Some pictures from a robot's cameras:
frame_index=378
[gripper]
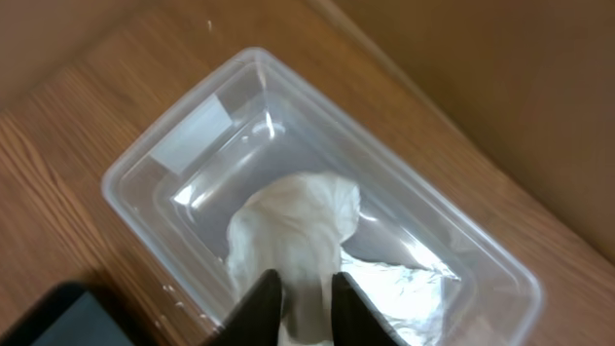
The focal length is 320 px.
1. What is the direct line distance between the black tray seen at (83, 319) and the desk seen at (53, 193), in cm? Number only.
14.8
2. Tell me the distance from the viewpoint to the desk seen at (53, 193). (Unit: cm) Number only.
36.3
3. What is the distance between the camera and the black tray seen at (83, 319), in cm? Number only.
32.4
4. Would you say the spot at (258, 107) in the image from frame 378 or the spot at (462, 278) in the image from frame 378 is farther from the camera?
spot at (258, 107) in the image from frame 378
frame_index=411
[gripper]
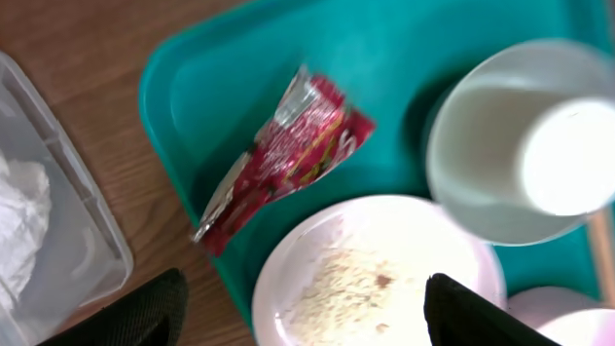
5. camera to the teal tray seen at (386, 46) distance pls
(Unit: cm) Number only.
21.4
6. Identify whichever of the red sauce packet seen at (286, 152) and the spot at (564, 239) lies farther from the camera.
spot at (564, 239)
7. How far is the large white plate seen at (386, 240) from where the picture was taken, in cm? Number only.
23.2
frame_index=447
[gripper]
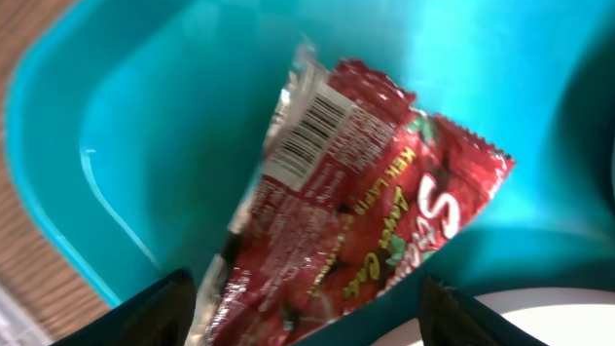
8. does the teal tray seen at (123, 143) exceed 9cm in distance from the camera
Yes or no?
yes
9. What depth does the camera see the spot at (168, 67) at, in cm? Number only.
10.7
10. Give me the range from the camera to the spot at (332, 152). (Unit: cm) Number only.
9.3
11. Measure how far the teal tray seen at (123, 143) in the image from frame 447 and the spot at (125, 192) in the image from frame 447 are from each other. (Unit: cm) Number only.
1.9
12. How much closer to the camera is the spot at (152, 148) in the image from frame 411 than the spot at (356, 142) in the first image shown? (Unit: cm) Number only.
5.1
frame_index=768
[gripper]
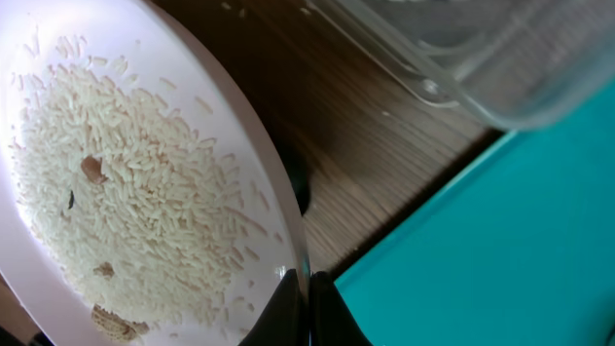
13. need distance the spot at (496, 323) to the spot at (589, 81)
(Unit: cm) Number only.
18.8
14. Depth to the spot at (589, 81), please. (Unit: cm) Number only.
19.1
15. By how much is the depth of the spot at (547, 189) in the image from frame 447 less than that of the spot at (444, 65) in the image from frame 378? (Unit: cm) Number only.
22.5
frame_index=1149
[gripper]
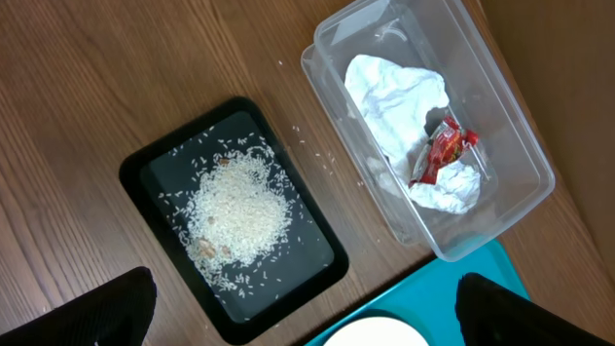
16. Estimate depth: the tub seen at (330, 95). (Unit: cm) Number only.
43.8
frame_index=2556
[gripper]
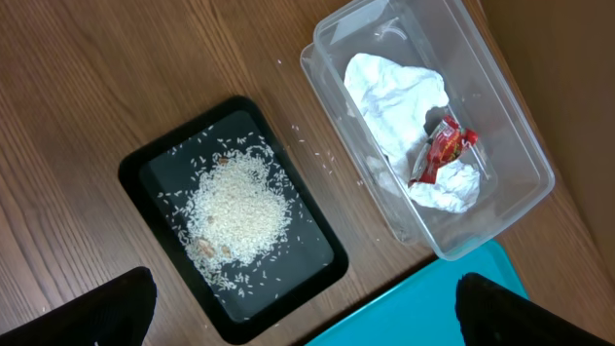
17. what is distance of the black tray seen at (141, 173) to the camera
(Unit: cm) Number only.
40.6
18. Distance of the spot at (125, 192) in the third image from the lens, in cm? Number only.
12.2
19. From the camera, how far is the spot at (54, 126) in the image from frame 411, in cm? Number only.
22.0
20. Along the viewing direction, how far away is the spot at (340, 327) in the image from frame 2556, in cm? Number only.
44.3
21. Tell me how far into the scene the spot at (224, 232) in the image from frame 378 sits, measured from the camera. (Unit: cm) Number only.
34.4
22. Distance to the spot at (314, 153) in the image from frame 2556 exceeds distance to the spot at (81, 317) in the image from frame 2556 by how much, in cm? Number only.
38.2
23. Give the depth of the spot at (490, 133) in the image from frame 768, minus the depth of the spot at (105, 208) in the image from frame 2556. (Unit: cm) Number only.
-18.6
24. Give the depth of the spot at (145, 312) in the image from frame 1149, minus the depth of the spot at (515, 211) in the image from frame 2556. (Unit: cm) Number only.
-28.9
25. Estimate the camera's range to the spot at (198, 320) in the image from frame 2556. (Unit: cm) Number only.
41.3
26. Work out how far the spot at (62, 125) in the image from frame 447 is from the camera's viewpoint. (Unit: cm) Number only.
11.1
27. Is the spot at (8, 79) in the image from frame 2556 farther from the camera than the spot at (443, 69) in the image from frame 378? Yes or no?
yes
